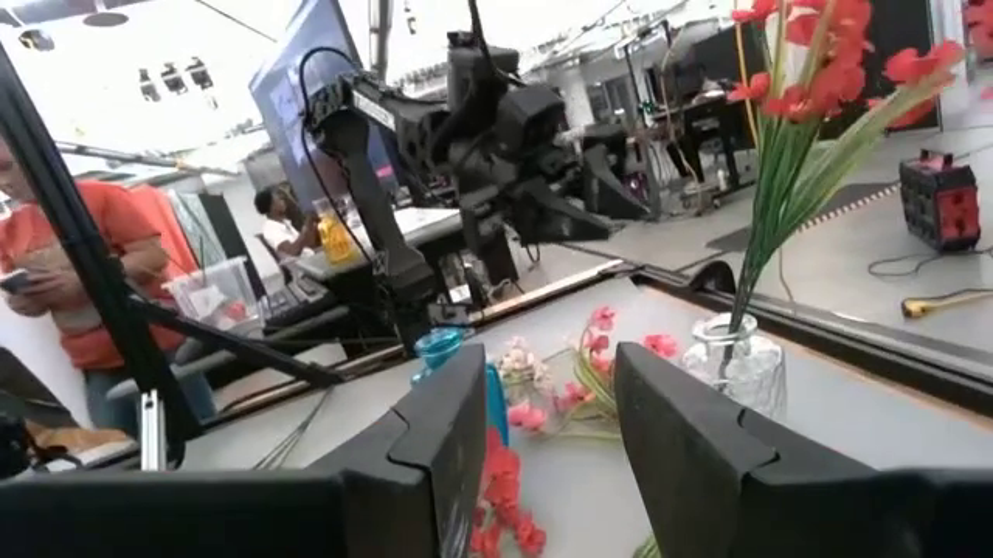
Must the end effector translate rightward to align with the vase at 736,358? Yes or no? Yes
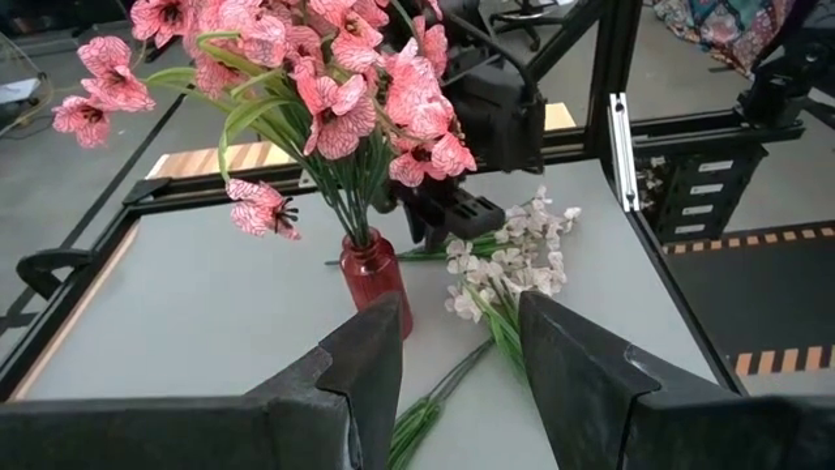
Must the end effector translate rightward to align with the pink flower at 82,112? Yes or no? No
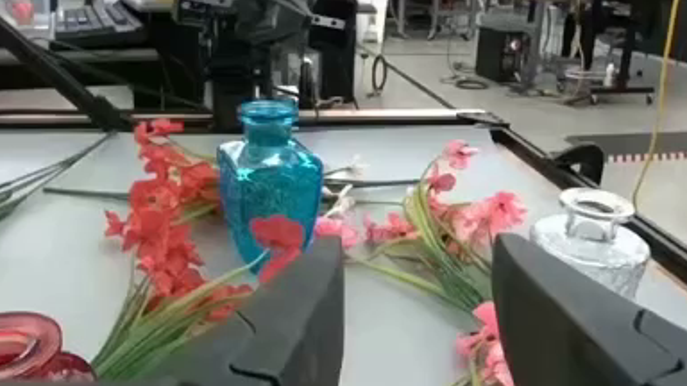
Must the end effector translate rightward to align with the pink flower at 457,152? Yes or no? Yes
